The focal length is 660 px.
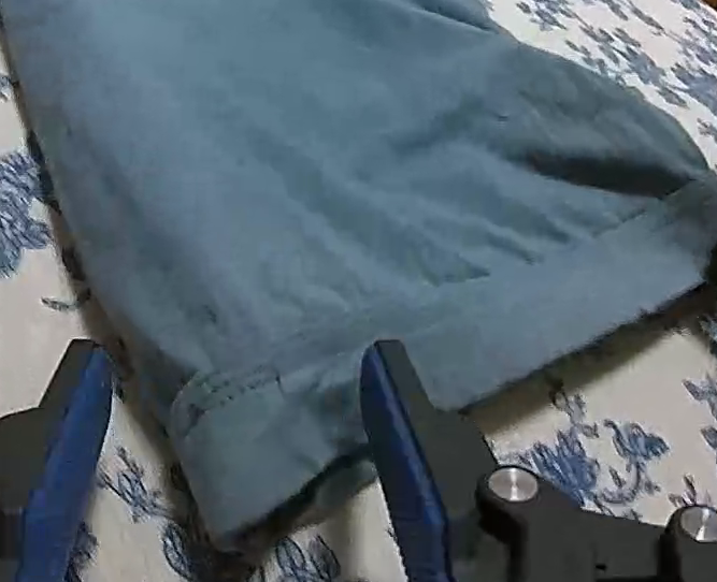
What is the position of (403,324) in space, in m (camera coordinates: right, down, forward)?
(0.010, 0.008, 0.149)

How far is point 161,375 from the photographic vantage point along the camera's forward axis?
13.3cm

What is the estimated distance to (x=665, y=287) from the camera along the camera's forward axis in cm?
18.8

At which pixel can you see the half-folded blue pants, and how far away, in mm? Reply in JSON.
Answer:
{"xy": [305, 99], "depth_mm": 197}

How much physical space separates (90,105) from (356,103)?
0.267 feet

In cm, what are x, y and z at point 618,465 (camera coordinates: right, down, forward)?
(7.0, 4.7, 16.3)

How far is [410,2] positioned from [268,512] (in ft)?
0.663

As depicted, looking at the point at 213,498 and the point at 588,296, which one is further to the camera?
the point at 588,296

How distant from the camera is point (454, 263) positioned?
175mm

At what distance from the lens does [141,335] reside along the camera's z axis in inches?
5.34

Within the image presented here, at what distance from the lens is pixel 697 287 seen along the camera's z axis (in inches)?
8.41

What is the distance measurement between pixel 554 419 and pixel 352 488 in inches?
2.32

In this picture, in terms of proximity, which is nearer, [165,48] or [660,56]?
[165,48]

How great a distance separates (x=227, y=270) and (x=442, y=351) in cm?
5.1

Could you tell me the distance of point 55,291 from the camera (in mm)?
151

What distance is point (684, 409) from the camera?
180 millimetres

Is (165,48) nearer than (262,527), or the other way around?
(262,527)

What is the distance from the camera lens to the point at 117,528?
122 mm
